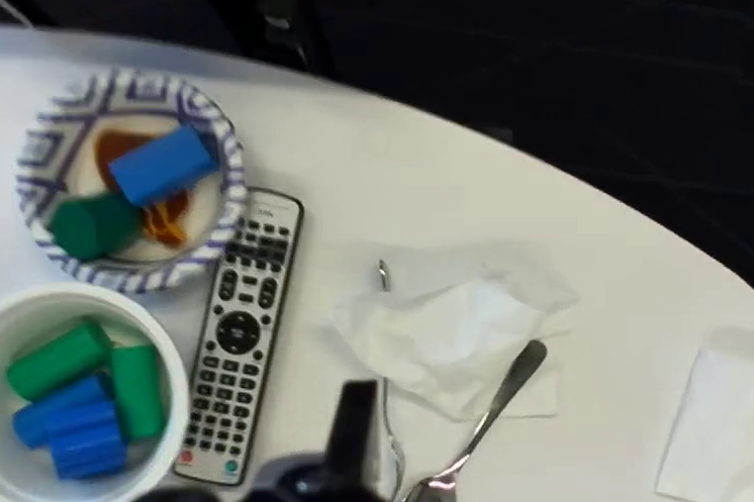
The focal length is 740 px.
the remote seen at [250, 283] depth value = 20 in.
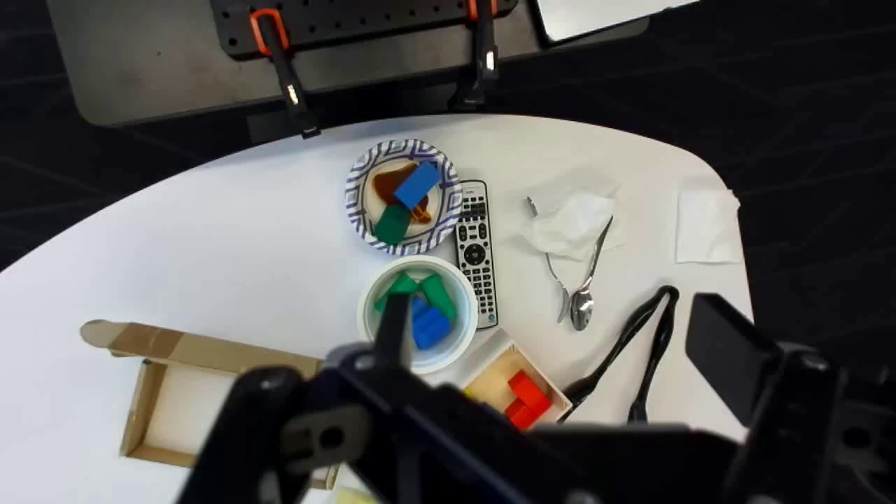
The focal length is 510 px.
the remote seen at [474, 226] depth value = 28 in.
